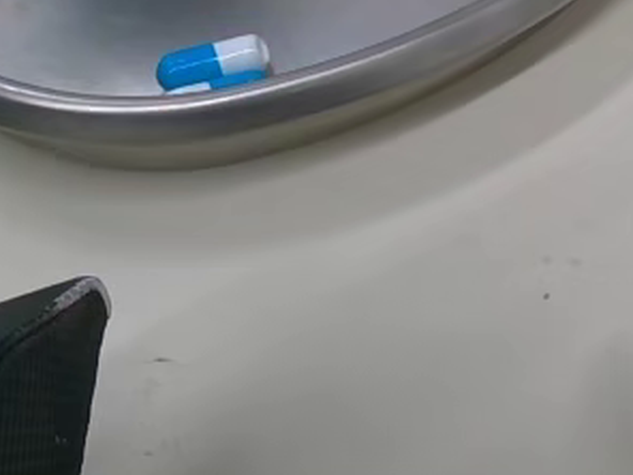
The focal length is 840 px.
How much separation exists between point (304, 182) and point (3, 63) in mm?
64

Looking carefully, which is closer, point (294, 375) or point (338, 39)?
point (294, 375)

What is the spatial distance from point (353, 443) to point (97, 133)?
0.06m

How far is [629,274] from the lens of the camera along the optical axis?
0.441ft

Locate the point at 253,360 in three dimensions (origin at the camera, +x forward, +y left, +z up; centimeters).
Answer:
(12.8, 1.0, -1.9)

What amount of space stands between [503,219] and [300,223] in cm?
3.4

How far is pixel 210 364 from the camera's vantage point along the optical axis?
5.03 inches

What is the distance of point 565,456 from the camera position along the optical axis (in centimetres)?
11.7

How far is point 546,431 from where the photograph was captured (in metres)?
0.12

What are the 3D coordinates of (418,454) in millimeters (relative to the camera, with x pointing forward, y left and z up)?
(119, -14, -31)

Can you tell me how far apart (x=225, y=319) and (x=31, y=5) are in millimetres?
79

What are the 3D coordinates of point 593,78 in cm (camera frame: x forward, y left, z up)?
(15.4, -5.1, 3.0)

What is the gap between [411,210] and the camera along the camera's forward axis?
14.2 centimetres

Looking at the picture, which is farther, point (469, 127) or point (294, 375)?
point (469, 127)

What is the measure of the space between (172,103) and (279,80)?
0.02 metres

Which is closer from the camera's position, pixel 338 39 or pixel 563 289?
pixel 563 289

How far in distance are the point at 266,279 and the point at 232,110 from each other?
28mm

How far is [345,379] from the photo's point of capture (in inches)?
4.96

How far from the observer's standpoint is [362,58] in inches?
5.06

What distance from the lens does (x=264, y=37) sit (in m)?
0.16

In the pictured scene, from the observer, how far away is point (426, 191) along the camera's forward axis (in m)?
0.14
